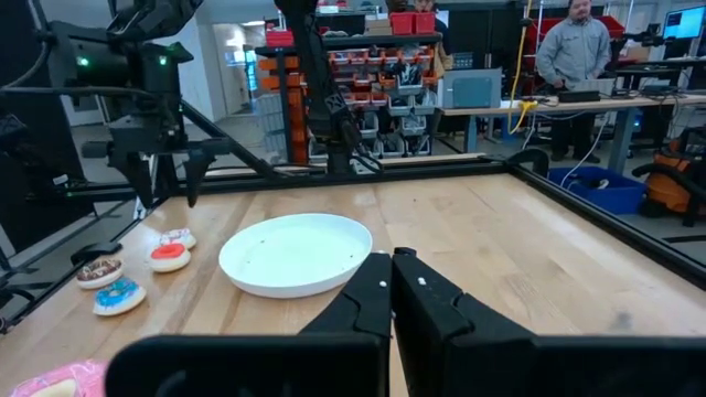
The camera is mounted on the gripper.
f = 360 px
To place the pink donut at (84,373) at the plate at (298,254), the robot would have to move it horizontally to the right in the image.
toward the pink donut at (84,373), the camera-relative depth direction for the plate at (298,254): closer
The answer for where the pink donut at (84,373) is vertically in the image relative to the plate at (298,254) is down.
